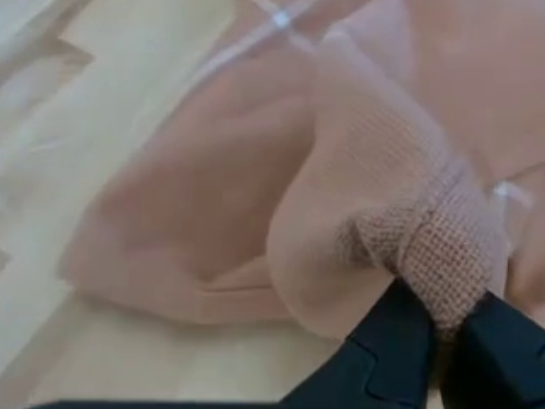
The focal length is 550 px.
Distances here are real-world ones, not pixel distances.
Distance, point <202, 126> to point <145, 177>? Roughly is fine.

3 cm.

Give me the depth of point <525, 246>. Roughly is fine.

24 cm.

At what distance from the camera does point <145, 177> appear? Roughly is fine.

24 cm.

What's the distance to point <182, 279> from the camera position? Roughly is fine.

23 cm.

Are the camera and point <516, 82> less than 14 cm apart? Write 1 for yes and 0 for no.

0

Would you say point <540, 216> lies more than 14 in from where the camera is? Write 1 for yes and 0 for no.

0

